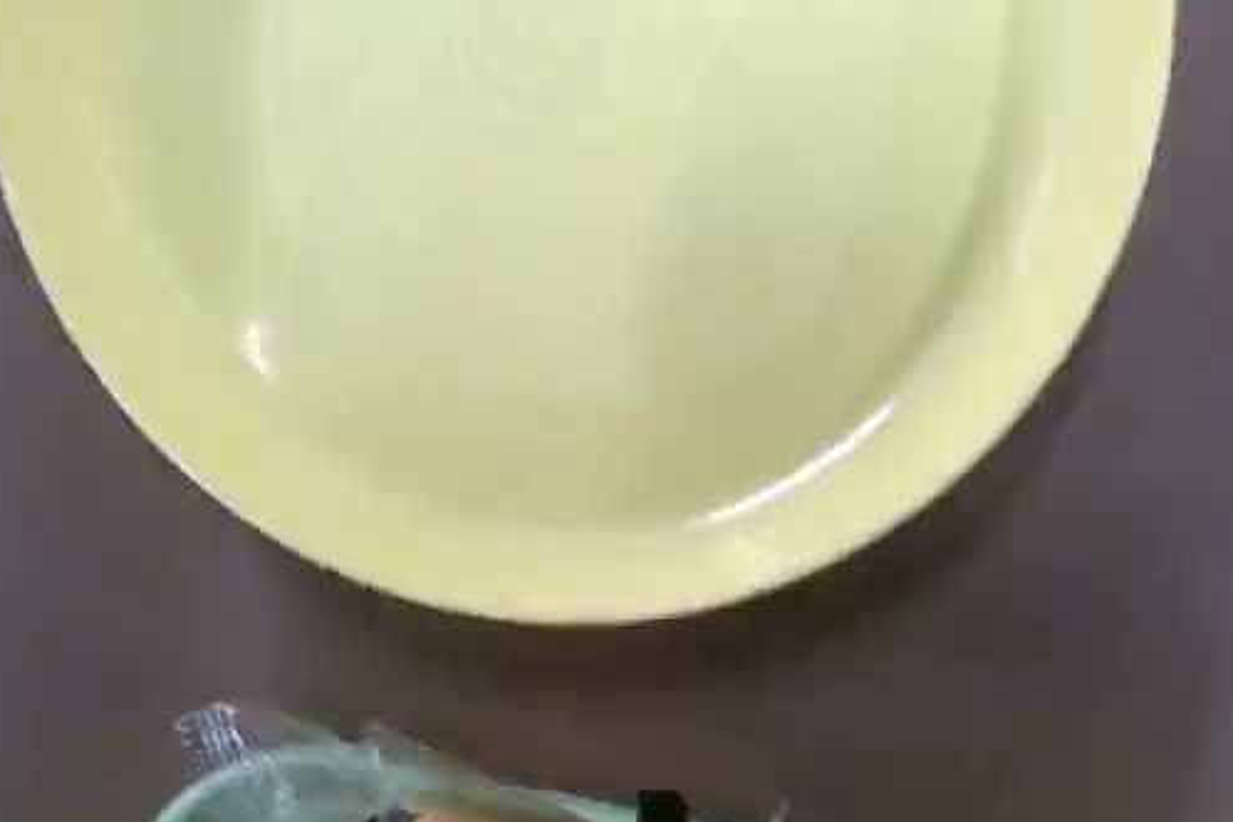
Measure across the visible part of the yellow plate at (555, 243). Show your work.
Real size ≈ 17.4 cm
Edge pixels: (35, 272), (1110, 272)
Size in pixels = 1110 - 35 = 1075 px
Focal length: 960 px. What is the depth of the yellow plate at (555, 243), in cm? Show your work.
Depth = focal length * real size / size in pixels = 960 * 17.4 / 1075 = 15.5 cm
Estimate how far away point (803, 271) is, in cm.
16.9
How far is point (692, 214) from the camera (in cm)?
16.8
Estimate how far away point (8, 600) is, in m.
0.18
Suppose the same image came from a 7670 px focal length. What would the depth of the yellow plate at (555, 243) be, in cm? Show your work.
Depth = focal length * real size / size in pixels = 7670 * 17.4 / 1075 = 124.1 cm
